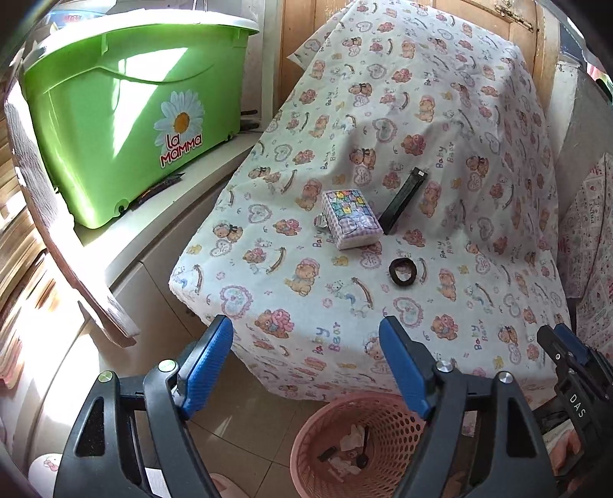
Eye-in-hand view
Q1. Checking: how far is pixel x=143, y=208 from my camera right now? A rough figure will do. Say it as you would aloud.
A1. two hundred seventy-eight millimetres

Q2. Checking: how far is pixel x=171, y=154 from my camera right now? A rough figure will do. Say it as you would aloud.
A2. three hundred five millimetres

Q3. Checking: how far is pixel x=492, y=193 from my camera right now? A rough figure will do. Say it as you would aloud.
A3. two hundred fifty-four millimetres

